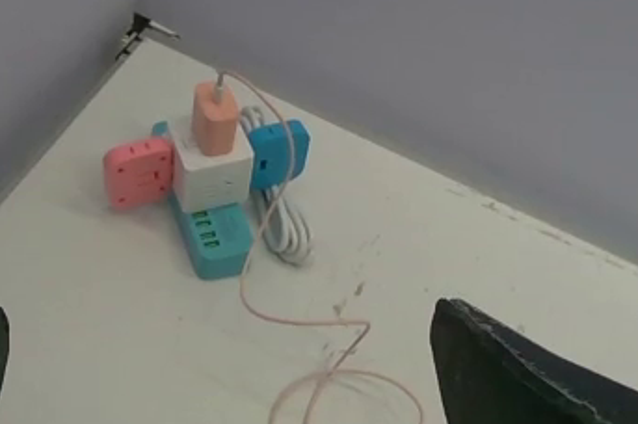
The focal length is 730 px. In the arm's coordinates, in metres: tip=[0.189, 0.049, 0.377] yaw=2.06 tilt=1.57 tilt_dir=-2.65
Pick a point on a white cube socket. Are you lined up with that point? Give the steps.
White cube socket: pixel (209, 173)
Spot straight below the gripper: below the picture
Gap right in the picture ≈ 0.051 m
Gap up in the picture ≈ 0.321 m
Picture right, in the arm's axes = (cos(yaw), sin(yaw)) = (cos(2.06), sin(2.06)) = (-0.470, 0.883)
Picture up, in the arm's axes = (-sin(yaw), cos(yaw)) = (-0.883, -0.470)
Move = gap right × picture right + gap up × picture up = 0.051 × (-0.470, 0.883) + 0.321 × (-0.883, -0.470) = (-0.307, -0.106) m
Goal = tip + move = (0.189, 0.049) + (-0.307, -0.106) = (-0.118, -0.057) m
Distance to move = √((-0.307)² + (-0.106)²) = 0.325 m
Lined up (within 0.02 m)? 0.325 ≥ 0.02, so no
